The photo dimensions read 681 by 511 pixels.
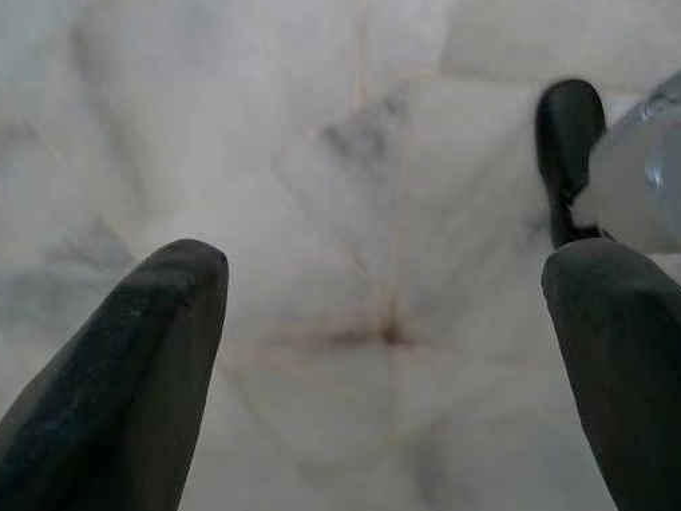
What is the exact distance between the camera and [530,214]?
0.600 metres

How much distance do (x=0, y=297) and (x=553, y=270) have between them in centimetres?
90.9

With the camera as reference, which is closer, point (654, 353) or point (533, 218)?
point (654, 353)

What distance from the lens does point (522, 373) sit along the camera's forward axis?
0.647m

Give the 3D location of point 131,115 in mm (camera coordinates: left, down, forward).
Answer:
(262, -175, 676)

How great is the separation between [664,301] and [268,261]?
0.624 meters

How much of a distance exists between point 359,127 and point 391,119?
3.8 centimetres

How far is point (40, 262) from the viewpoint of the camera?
30.79 inches

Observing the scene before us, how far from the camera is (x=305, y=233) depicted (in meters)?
0.661

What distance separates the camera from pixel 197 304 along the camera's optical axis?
80 millimetres

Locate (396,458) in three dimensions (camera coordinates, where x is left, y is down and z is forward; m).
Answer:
(-0.072, 0.260, 0.708)

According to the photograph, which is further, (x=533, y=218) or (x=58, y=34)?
(x=58, y=34)

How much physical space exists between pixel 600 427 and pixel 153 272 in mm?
71

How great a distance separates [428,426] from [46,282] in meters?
0.570

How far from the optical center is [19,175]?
76.2cm

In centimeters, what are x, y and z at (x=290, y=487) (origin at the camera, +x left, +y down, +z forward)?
(6.9, 32.3, 77.0)

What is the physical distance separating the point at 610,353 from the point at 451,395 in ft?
2.031

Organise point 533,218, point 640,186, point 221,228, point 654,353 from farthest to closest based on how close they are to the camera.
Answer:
point 221,228 → point 533,218 → point 640,186 → point 654,353

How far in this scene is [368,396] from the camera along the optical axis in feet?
2.269

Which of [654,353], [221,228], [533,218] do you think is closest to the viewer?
[654,353]

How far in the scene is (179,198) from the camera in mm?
685

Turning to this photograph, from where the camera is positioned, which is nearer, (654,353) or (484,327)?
(654,353)

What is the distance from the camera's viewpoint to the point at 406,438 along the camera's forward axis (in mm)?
696
